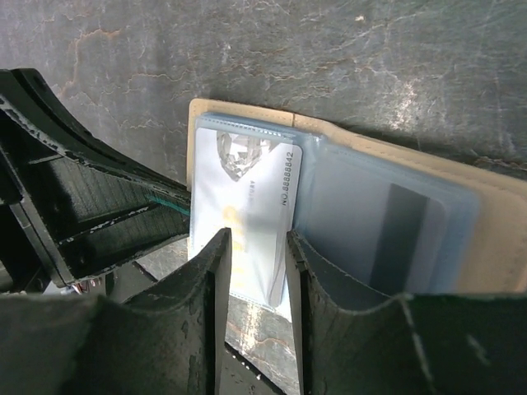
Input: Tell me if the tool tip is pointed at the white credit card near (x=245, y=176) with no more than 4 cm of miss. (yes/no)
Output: Yes
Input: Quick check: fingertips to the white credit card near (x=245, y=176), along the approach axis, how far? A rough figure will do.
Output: ~0.02 m
